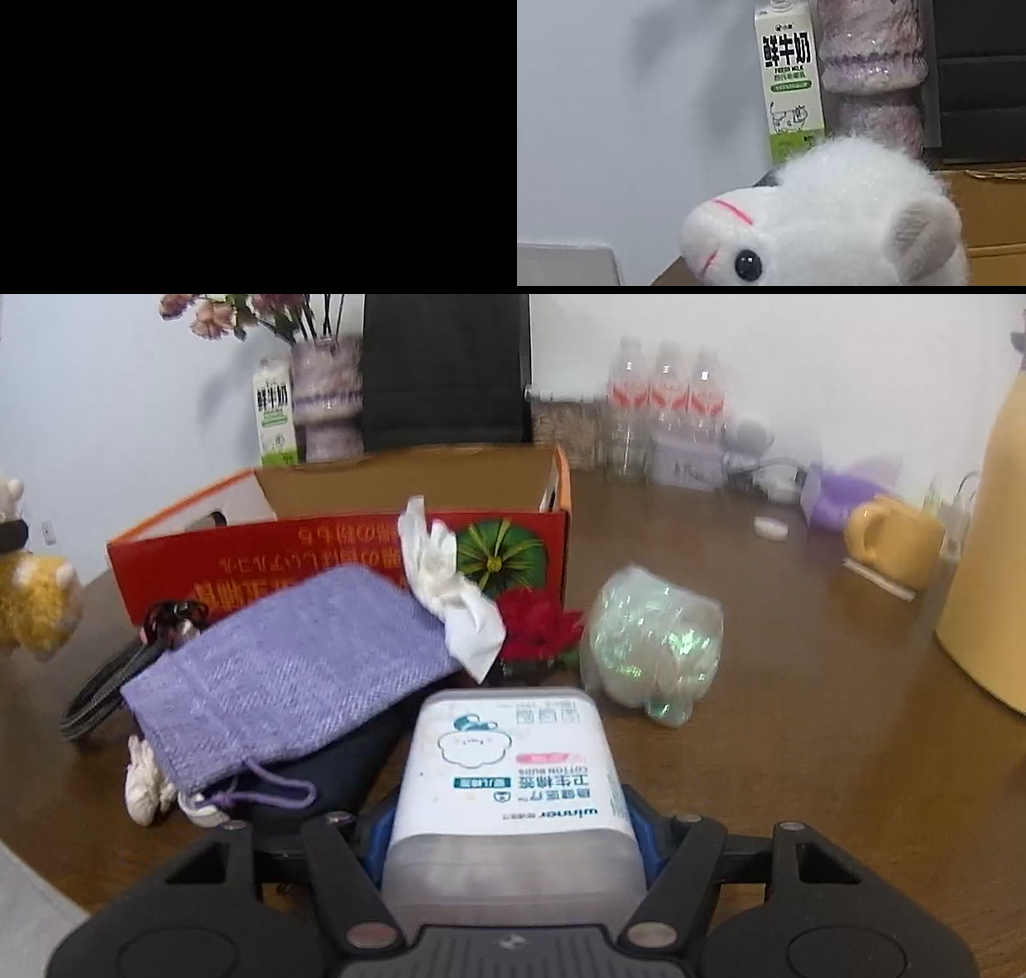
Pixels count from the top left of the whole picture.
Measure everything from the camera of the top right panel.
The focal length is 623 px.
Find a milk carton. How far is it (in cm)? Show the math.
Position in the image: (788, 82)
Edge pixels: (761, 78), (818, 71)
Size in pixels = √((818 − 761)² + (78 − 71)²) = 57 px
True size ≈ 7.3 cm
Distance = focal length × true size ÷ size in pixels = 623 × 7.3 ÷ 57 = 79.8 cm
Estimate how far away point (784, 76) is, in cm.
78.3
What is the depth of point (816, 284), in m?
0.11
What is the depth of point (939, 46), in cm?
72.4
